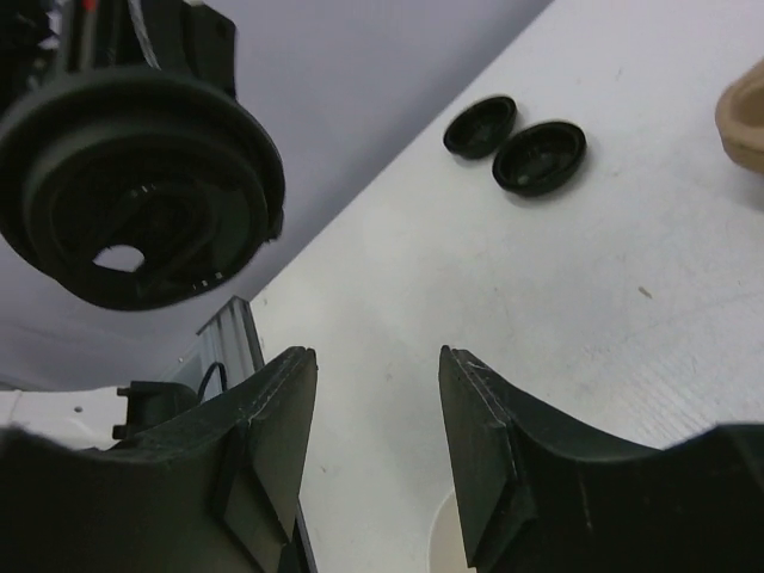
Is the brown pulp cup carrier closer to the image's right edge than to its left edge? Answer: yes
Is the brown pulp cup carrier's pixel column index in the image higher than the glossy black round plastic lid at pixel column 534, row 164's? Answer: yes
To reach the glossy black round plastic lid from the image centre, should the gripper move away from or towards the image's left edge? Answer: away from
